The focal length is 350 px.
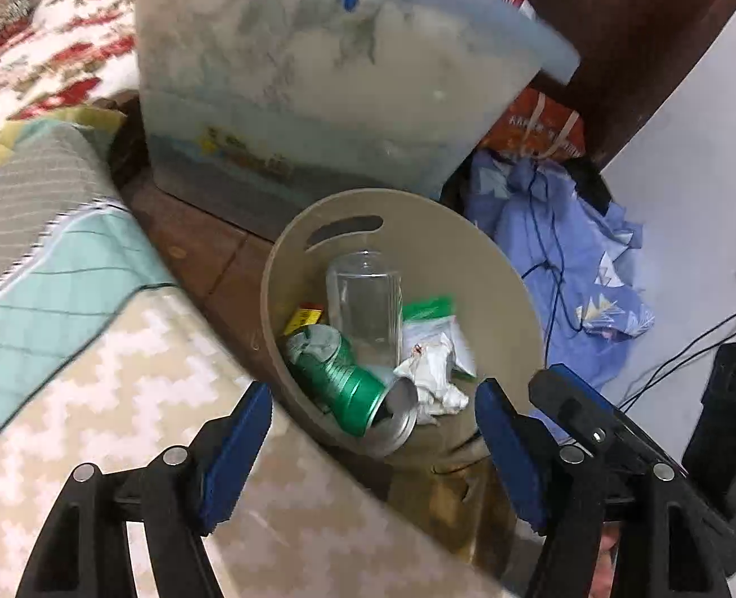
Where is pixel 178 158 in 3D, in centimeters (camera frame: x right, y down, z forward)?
(-24.2, -18.0, 36.8)

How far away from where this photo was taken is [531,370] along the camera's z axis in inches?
9.78

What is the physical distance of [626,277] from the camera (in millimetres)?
587

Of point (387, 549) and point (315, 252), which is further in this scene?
point (315, 252)

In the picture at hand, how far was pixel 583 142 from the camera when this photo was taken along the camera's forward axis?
0.800m

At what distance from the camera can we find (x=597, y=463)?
0.208ft

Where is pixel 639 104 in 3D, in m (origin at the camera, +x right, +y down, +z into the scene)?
(0.770, -0.560, 0.637)

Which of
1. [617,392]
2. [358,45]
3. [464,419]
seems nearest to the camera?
[358,45]

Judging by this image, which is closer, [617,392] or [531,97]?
[617,392]

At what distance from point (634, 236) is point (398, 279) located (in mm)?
668

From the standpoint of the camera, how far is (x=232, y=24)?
0.695 feet

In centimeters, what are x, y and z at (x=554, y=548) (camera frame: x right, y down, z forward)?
(3.3, 4.5, 4.4)

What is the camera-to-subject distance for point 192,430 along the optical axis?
0.449 ft

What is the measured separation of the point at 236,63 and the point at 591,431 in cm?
36.7

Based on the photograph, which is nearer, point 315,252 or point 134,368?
point 134,368

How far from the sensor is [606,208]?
66.3cm

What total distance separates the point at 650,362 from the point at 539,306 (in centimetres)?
29.4

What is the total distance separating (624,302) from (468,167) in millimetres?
433

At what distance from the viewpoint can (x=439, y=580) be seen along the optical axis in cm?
12.9

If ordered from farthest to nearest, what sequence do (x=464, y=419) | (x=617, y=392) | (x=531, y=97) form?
(x=531, y=97), (x=617, y=392), (x=464, y=419)

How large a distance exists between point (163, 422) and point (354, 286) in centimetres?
18.0

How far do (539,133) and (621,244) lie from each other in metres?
0.423

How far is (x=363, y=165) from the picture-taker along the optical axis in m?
0.317
